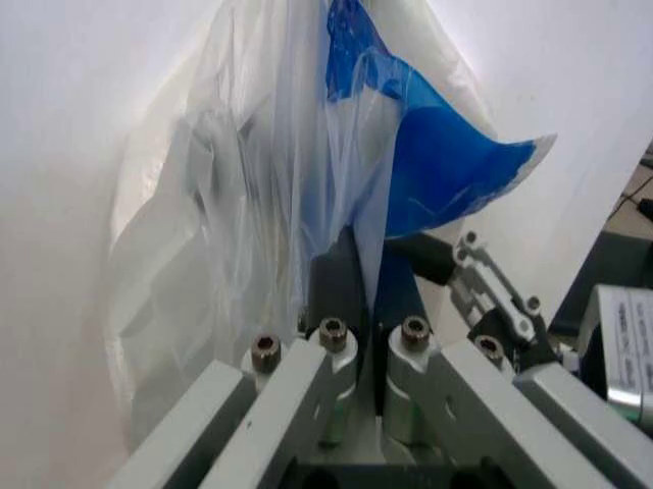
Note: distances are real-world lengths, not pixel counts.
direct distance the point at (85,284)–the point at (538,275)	0.588 m
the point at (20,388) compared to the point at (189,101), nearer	The point at (189,101)
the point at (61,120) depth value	0.220 m
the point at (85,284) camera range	0.274 m
